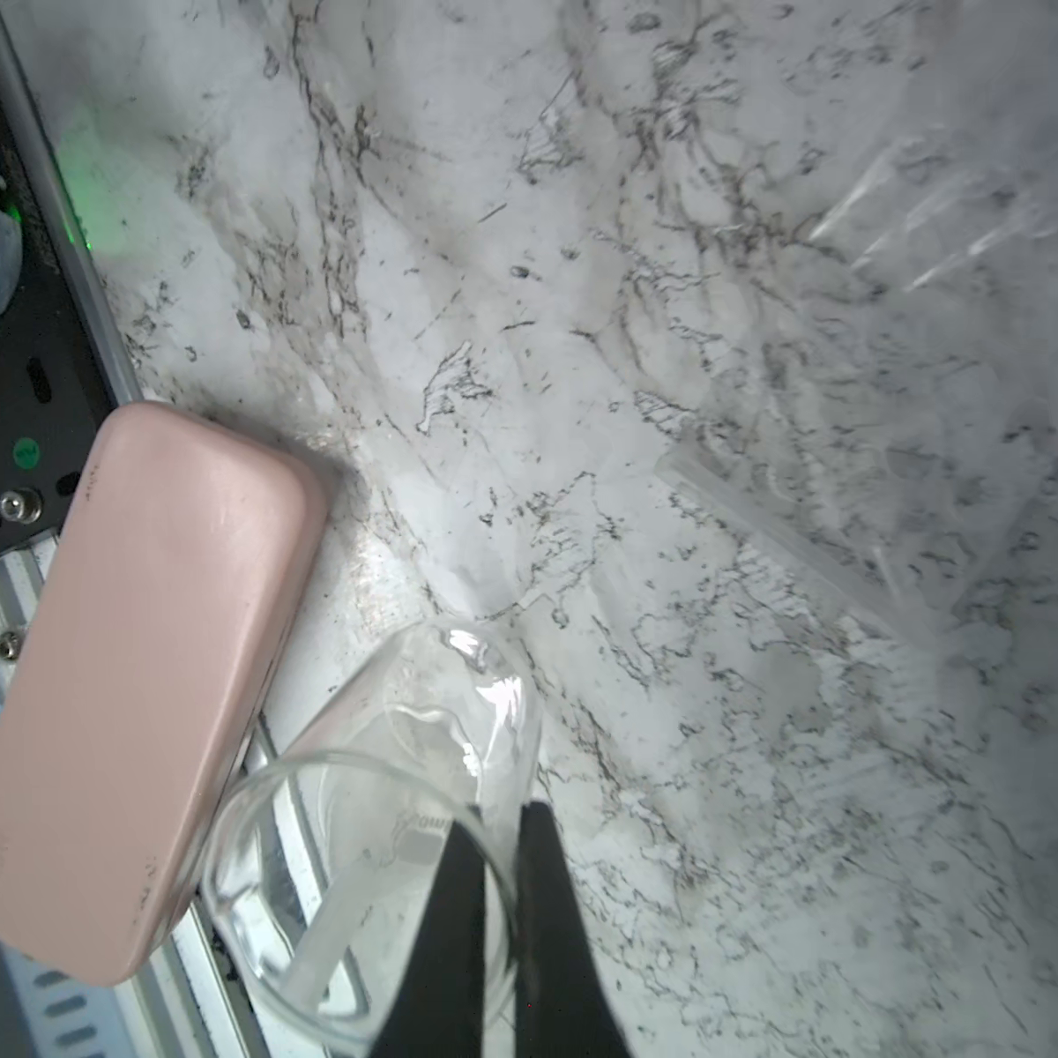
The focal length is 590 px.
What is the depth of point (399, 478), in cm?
19.8
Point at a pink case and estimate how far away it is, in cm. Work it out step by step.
Pixel: (191, 531)
Opposite edges: (38, 960), (229, 432)
Apparent span = √((229 - 38)² + (960 - 432)²) = 561 px
Real span ≈ 16.3 cm
Distance from the camera = focal length · real span / apparent span = 590 · 16.3 / 561 = 17.1 cm
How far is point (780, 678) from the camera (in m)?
0.184
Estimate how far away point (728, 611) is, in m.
0.185
